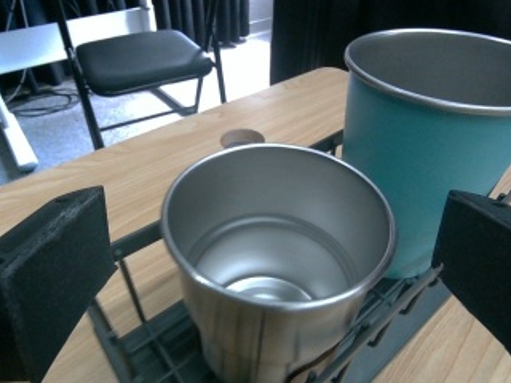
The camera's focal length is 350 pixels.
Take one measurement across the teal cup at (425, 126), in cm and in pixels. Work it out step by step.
Real size ≈ 8.1 cm
Edges: (345, 58), (494, 184)
Size in the image = √((494 - 345)² + (184 - 58)²) = 195 px
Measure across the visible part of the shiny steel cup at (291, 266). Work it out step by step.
Real size ≈ 8.4 cm
Edges: (248, 144), (322, 353)
Size in the image = √((322 - 248)² + (353 - 144)²) = 222 px
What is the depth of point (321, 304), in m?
0.09
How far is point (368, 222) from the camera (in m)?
0.13
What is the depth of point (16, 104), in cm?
176.0
